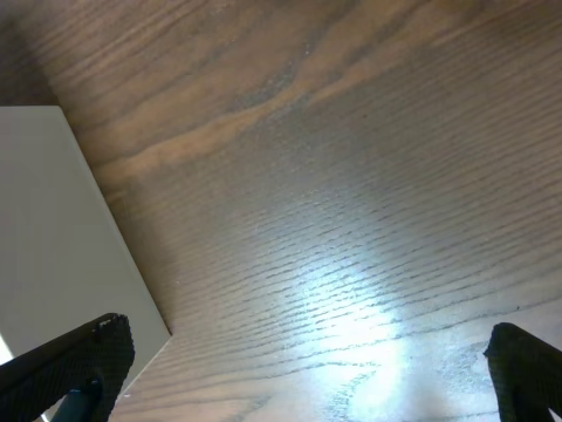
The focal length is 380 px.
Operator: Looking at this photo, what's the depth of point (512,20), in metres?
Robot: 0.186
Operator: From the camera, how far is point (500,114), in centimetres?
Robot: 19.9
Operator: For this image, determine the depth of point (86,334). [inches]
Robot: 3.3
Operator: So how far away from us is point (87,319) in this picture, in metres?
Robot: 0.235
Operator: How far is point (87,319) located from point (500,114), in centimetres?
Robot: 26.6
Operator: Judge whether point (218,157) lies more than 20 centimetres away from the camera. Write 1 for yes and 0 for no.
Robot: 1
